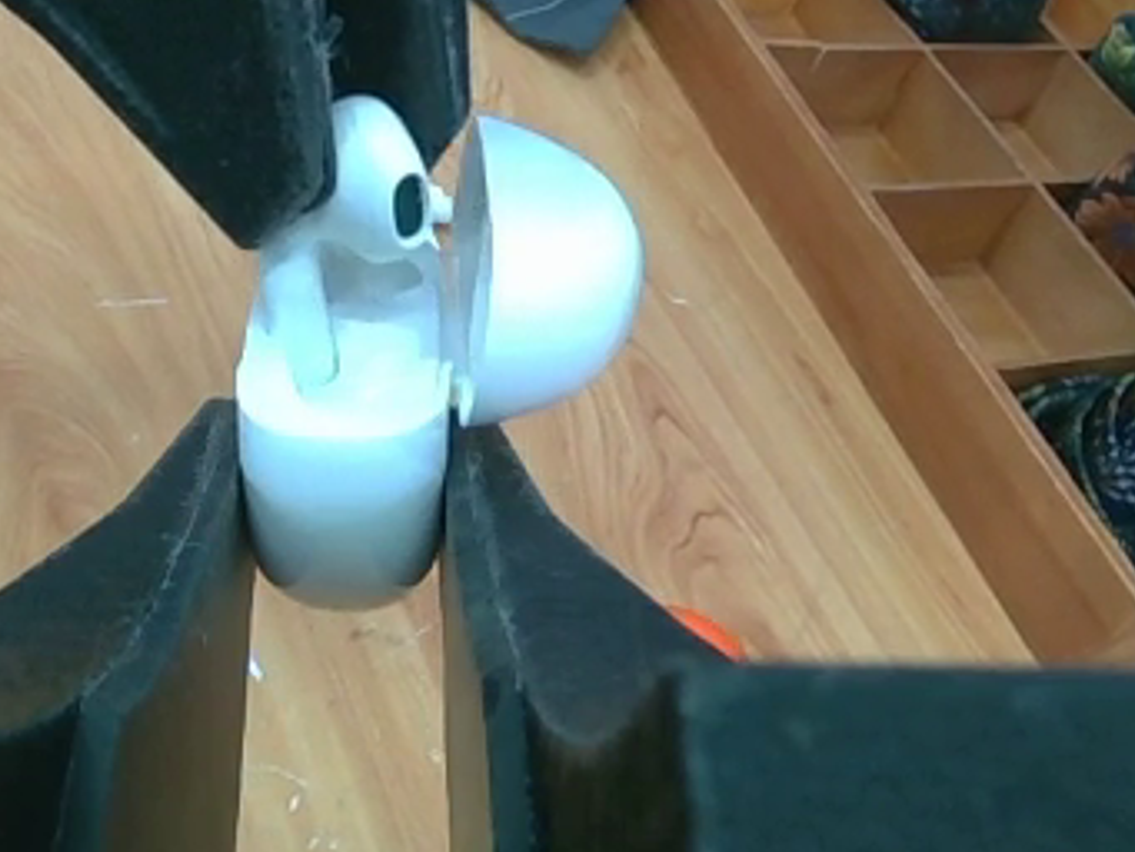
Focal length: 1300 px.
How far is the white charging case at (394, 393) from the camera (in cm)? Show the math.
Physical size ≈ 5.1 cm
Opposite edges: (296, 592), (526, 131)
Size in the image = sqrt((526 - 296)^2 + (592 - 131)^2) = 515 px
Distance = focal length * physical size / size in the image = 1300 * 5.1 / 515 = 12.9 cm
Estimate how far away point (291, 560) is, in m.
0.123
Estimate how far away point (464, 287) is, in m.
0.124
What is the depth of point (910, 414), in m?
0.455
